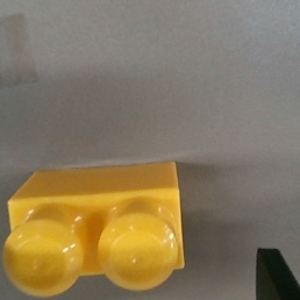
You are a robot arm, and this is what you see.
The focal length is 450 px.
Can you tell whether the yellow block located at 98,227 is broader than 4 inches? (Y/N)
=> N
